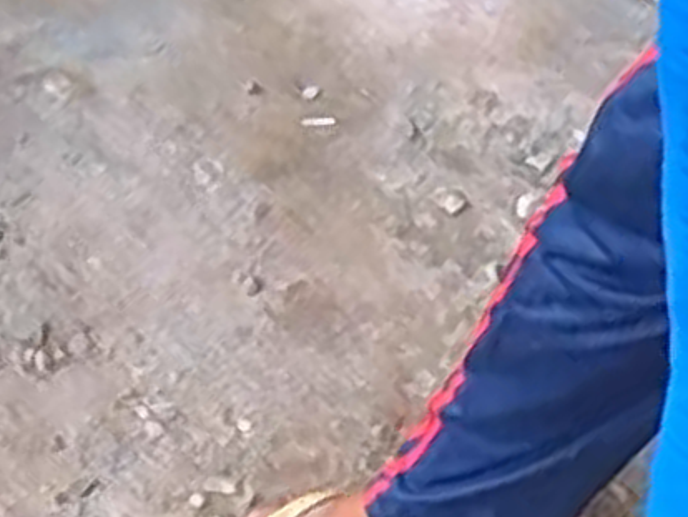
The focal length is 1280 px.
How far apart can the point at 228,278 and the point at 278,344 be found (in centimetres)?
11.7

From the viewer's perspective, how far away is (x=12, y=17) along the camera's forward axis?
1.636 metres

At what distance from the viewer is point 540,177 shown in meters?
1.349

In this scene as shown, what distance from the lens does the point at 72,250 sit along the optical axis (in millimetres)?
1338

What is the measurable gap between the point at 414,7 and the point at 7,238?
55.7 centimetres

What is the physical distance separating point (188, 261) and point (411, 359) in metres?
0.278

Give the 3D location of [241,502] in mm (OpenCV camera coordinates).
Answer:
(-86, 205, 1063)

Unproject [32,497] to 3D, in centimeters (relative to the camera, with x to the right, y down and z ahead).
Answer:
(-26.7, 20.5, 108.7)

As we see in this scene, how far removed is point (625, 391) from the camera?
78.2cm

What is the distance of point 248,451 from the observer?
1105 millimetres

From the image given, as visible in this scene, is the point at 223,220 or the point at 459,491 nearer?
the point at 459,491

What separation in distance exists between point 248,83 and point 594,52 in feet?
1.306

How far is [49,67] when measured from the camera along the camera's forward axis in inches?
60.88

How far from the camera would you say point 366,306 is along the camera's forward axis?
1.232m

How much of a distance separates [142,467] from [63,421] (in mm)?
96

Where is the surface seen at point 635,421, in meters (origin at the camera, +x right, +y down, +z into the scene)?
(0.187, 0.105, 0.818)

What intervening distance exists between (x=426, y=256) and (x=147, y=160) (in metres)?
0.352

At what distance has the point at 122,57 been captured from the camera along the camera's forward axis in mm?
1536

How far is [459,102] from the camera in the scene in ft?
4.681

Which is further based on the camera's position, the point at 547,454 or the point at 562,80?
the point at 562,80
